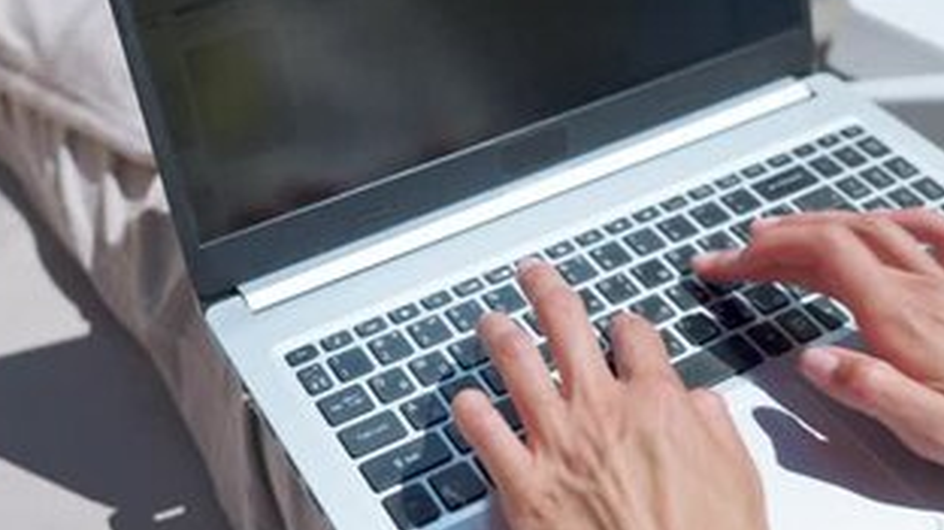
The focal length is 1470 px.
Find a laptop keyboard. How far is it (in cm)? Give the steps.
Pixel: (606, 274)
Opposite edges: (334, 431), (927, 177)
Apparent size = sqrt((927 - 334)**2 + (431 - 177)**2) = 645 px
Real size ~ 27.4 cm
Distance = focal length * real size / apparent size = 1470 * 27.4 / 645 = 62.4 cm
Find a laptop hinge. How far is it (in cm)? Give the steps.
Pixel: (515, 195)
Opposite edges: (243, 298), (806, 86)
Apparent size = sqrt((806 - 243)**2 + (298 - 86)**2) = 602 px
Real size ~ 27.0 cm
Distance = focal length * real size / apparent size = 1470 * 27.0 / 602 = 65.9 cm
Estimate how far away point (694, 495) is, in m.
0.52
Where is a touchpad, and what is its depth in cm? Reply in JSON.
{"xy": [824, 489], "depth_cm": 56.5}
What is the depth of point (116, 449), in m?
0.77
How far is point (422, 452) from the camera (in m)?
0.57
